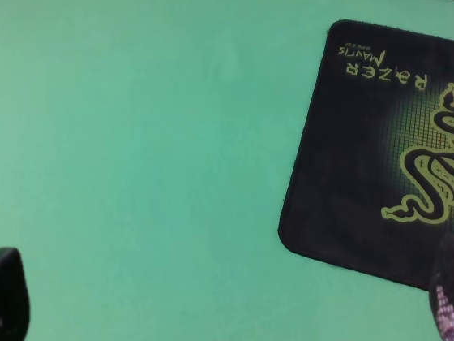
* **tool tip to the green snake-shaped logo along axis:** 256 mm
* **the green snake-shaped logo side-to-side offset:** Right: 178 mm
